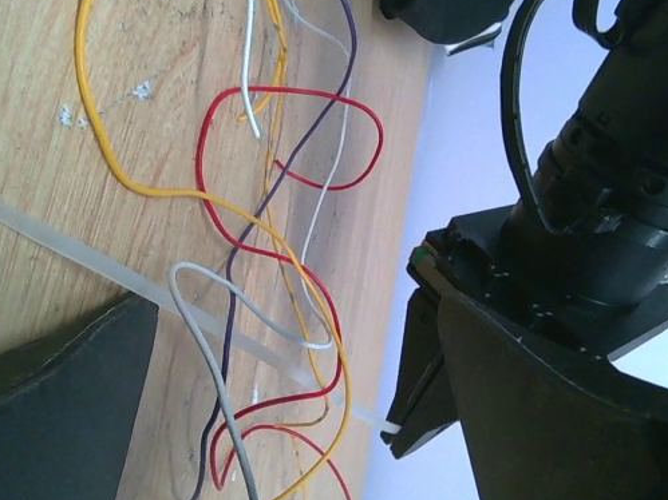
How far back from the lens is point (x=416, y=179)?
The depth is 73.5 centimetres.
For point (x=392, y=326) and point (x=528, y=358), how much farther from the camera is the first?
by 60.7 centimetres
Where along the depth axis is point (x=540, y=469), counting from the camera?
Roughly 8.8 centimetres from the viewpoint.
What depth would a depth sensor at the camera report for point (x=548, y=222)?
Around 17.6 centimetres.
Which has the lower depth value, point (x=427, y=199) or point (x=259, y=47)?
The nearer one is point (x=259, y=47).
